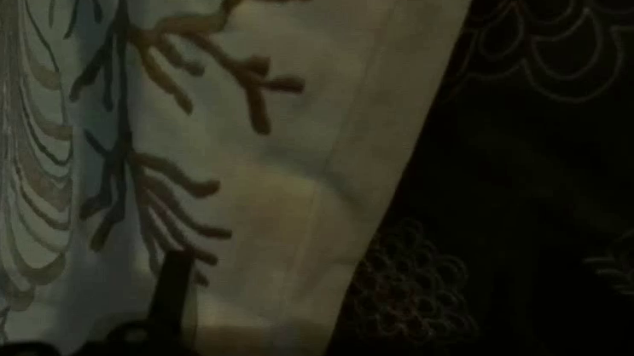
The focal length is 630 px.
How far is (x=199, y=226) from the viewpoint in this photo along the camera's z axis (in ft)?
0.475

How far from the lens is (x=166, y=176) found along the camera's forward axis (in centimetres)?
14.9

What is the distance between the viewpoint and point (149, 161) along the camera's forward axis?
153mm

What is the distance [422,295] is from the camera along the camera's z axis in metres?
0.189

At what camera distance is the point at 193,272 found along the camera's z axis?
143 millimetres

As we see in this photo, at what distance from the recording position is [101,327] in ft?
0.552
